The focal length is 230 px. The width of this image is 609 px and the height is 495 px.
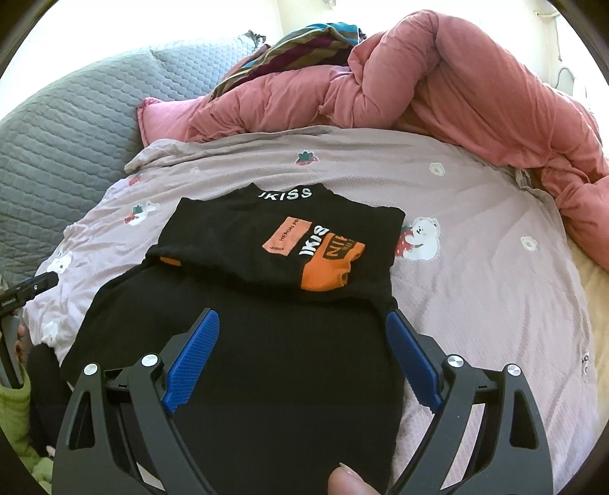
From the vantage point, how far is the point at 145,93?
677 mm

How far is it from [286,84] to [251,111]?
0.121 metres

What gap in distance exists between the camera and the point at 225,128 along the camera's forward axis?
0.576 metres

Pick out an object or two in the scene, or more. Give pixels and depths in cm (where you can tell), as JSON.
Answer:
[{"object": "striped cloth", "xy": [296, 45]}, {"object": "black garment", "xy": [266, 373], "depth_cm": 18.3}, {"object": "bunched pink duvet", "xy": [438, 84], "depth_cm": 37.5}, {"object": "mauve bedsheet", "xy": [476, 213], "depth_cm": 30.3}]

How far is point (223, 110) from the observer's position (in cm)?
54.6

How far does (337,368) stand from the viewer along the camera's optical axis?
0.602ft

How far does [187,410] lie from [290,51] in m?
0.791

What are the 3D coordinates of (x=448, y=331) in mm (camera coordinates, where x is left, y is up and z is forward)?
(-146, -82, 191)

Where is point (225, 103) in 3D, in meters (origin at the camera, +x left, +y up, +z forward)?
(0.217, 0.412, 0.540)

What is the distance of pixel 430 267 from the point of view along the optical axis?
0.260 meters

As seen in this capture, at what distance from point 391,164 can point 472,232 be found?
22.8cm

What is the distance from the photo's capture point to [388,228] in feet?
0.994

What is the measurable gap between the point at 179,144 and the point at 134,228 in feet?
1.275

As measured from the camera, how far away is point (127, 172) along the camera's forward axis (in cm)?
64.2

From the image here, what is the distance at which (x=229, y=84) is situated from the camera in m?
0.583

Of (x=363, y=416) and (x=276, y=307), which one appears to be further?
(x=276, y=307)

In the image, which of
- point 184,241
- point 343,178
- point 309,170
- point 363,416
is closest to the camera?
point 363,416

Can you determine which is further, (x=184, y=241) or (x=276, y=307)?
(x=184, y=241)
